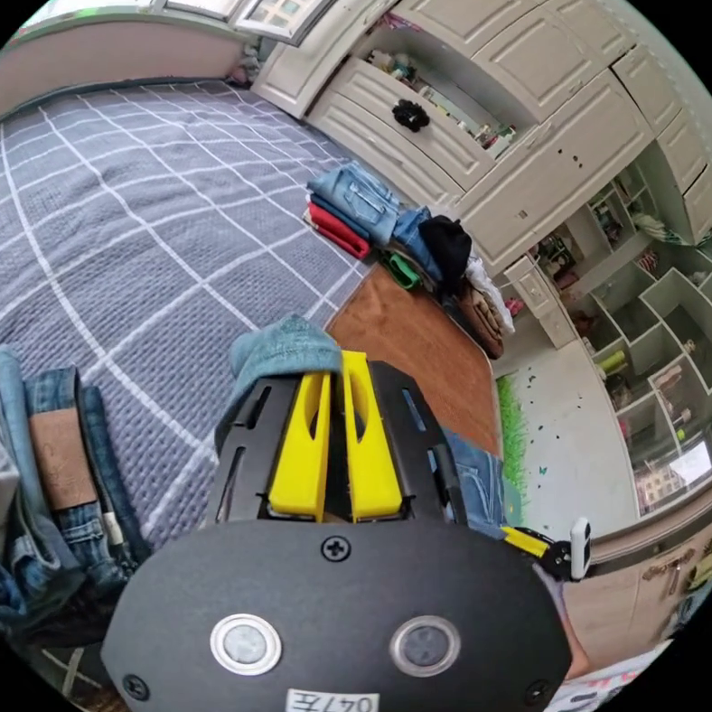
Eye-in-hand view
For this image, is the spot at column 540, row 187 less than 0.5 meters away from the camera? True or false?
False.

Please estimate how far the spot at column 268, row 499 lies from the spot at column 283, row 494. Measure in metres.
About 0.005 meters apart.

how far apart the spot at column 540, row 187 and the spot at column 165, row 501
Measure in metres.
They're about 1.995 meters apart.

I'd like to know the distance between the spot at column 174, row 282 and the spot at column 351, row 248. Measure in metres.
I'd say 0.546 meters.

